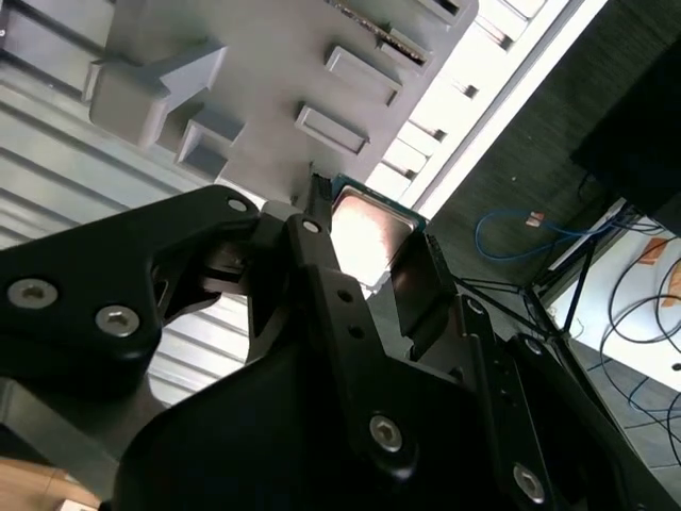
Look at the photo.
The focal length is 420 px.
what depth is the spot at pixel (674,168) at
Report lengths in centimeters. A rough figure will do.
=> 91 cm
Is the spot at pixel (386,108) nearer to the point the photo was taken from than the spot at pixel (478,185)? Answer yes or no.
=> Yes
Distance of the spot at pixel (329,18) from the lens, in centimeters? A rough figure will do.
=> 29 cm
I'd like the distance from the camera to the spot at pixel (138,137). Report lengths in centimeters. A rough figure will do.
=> 19 cm
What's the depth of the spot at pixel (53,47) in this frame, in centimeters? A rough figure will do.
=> 31 cm
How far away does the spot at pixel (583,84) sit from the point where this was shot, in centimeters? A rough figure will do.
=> 110 cm
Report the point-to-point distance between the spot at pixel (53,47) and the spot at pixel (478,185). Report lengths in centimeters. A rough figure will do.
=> 115 cm
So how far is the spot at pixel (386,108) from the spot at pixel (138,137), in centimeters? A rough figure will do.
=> 19 cm
